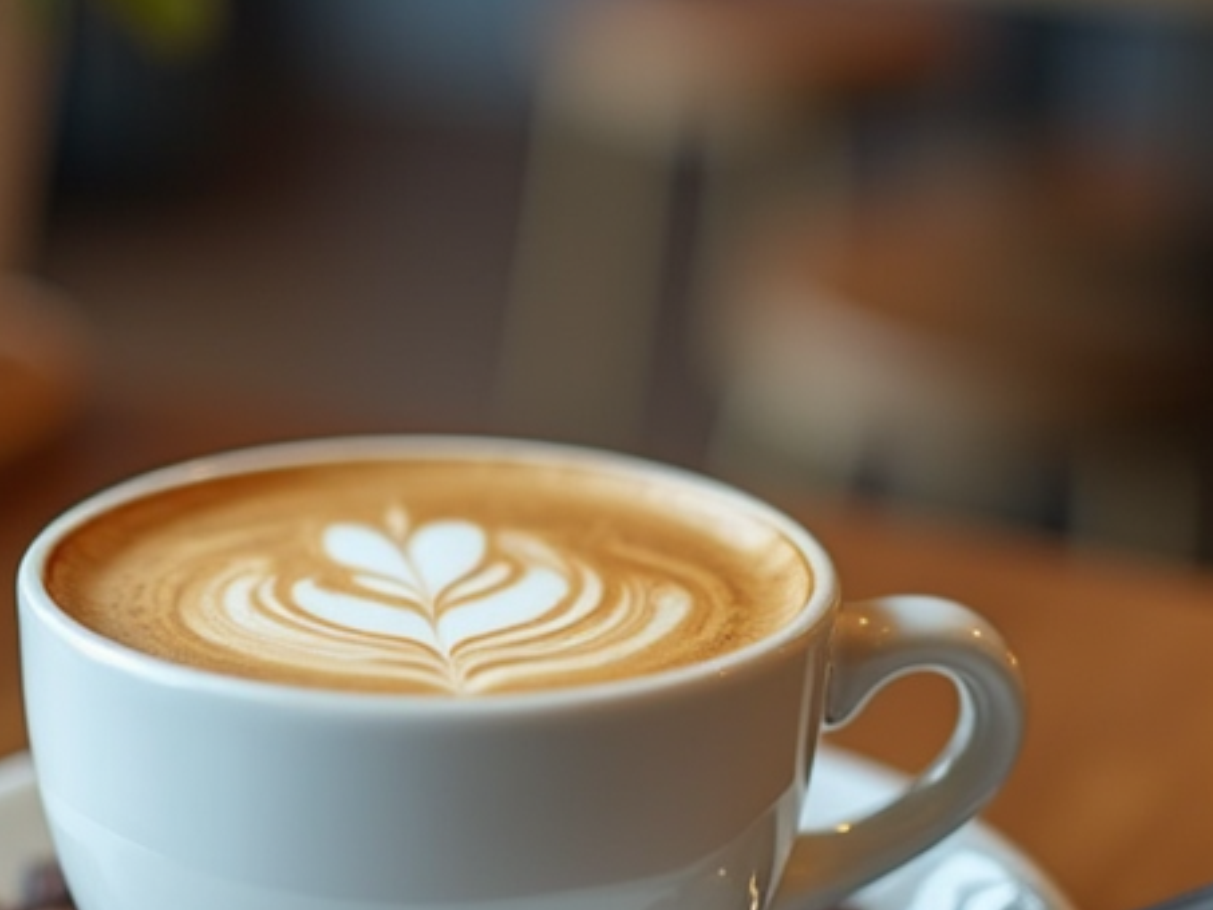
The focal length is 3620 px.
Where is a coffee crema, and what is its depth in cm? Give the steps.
Location: (429, 576)
Edge pixels: (46, 571), (812, 576)
Span in pixels = sqrt((812 - 46)^2 + (576 - 571)^2) = 766 px
Real span ≈ 9.6 cm
Depth = focal length * real span / span in pixels = 3620 * 9.6 / 766 = 45.4 cm
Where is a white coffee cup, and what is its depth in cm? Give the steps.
Location: (461, 806)
Edge pixels: (60, 849), (1021, 734)
Span in pixels = sqrt((1021 - 60)^2 + (849 - 734)^2) = 968 px
Real span ≈ 11.2 cm
Depth = focal length * real span / span in pixels = 3620 * 11.2 / 968 = 41.9 cm
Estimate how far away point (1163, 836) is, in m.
0.540
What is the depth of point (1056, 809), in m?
0.550
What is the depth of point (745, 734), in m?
0.416
